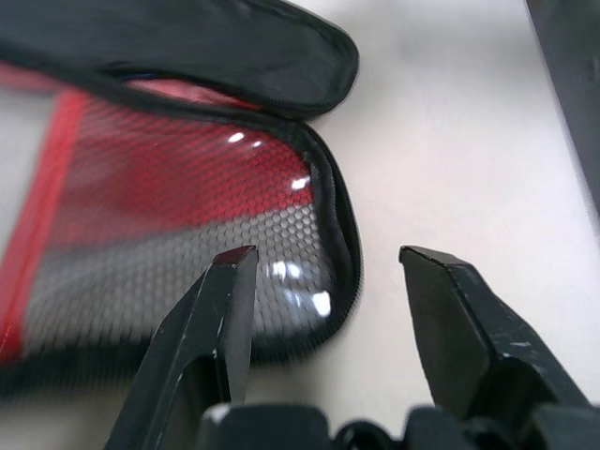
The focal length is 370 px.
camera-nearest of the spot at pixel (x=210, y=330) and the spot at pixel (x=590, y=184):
the spot at pixel (x=210, y=330)
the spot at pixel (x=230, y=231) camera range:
0.15 m
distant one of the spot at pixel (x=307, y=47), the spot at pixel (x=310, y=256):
the spot at pixel (x=307, y=47)
